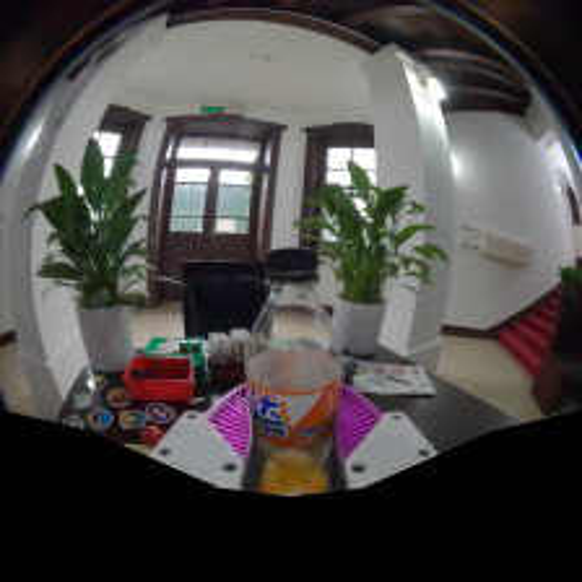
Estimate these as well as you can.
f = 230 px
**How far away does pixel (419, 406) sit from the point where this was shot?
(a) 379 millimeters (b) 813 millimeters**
a

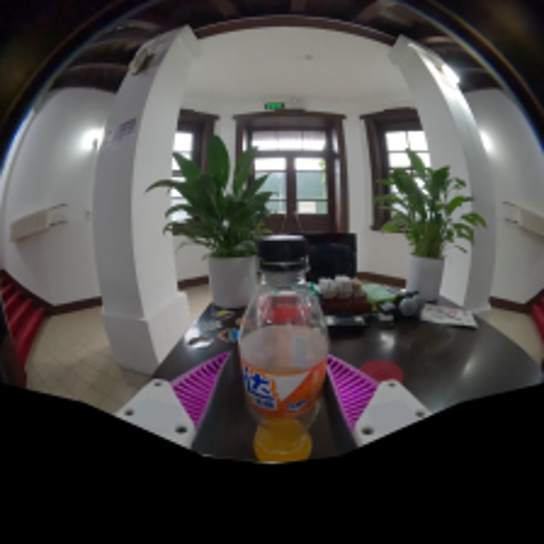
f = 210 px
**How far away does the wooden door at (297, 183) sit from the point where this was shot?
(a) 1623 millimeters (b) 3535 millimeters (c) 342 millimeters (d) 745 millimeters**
b

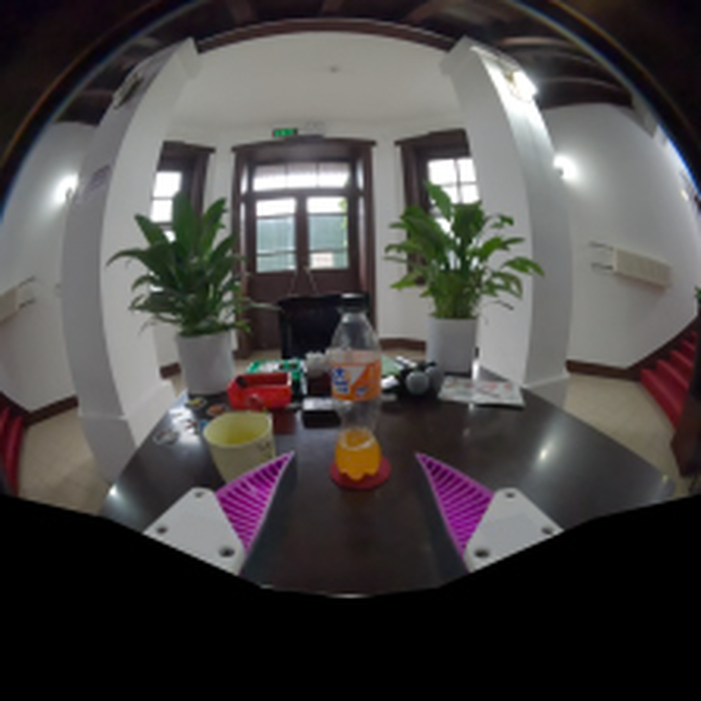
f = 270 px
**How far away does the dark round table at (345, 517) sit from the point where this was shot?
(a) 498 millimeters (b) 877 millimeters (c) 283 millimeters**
c

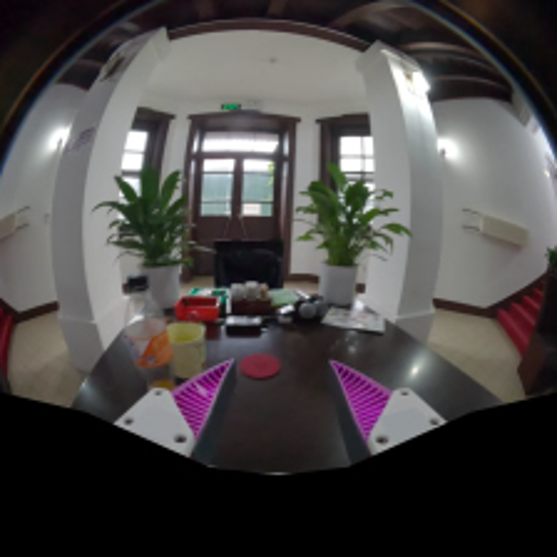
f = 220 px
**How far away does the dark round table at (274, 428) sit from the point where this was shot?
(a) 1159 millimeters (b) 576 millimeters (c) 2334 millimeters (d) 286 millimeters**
d

